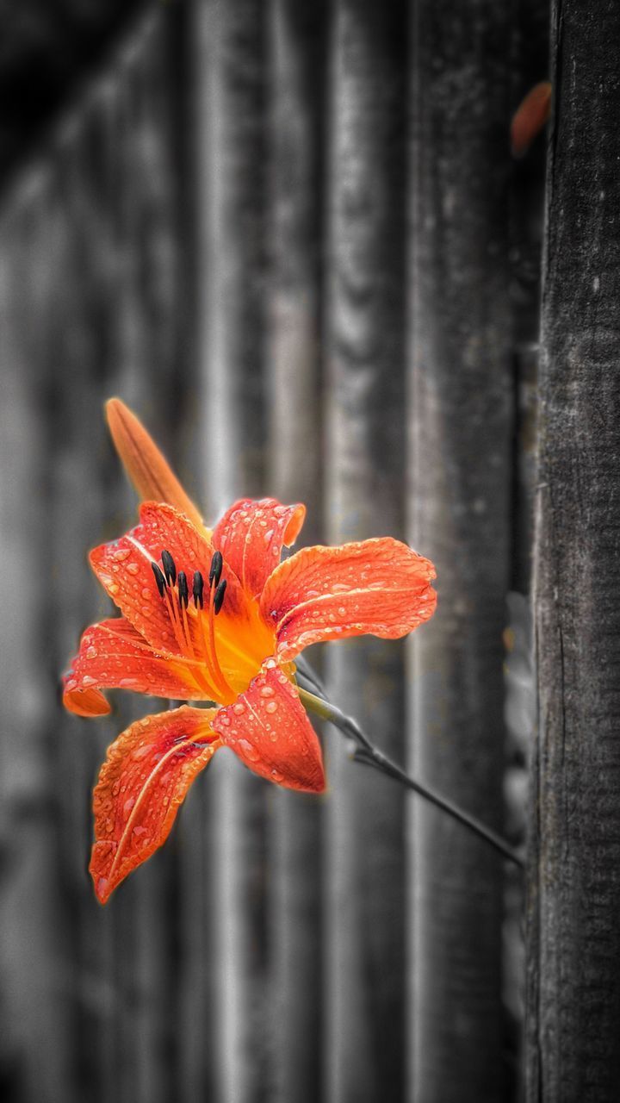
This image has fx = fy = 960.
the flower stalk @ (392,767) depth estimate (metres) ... 0.25
